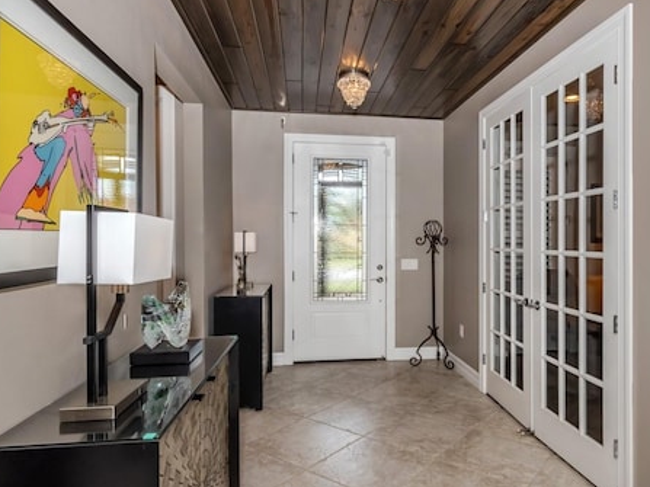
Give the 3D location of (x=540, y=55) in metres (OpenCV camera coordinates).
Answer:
(1.39, -1.21, 2.88)

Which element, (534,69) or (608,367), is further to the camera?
(534,69)

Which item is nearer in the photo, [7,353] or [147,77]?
[7,353]

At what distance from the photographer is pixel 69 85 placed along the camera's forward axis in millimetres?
1297

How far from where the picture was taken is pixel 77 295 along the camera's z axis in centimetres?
135

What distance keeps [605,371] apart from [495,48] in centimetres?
222

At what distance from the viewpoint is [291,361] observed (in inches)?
173

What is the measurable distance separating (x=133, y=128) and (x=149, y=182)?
0.90ft

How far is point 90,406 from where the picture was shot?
41.7 inches

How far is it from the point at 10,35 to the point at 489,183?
334 cm

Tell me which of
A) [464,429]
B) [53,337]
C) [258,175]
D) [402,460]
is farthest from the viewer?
[258,175]

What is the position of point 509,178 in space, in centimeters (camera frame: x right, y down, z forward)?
(137, -48, 325)

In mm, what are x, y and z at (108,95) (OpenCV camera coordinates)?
(-814, -551, 1555)

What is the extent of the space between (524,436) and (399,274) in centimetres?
211

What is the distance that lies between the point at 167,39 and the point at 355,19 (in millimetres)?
1117

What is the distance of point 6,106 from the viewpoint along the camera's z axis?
40.5 inches

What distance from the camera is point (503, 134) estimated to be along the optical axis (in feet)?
11.0

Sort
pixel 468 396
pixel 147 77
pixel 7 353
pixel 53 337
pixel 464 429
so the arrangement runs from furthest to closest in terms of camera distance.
pixel 468 396
pixel 464 429
pixel 147 77
pixel 53 337
pixel 7 353

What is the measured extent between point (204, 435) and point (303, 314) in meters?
3.05

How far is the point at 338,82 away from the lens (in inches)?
137

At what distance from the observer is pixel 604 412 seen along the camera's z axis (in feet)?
7.26

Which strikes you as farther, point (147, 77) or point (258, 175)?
point (258, 175)

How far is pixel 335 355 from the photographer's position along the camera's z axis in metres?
4.49
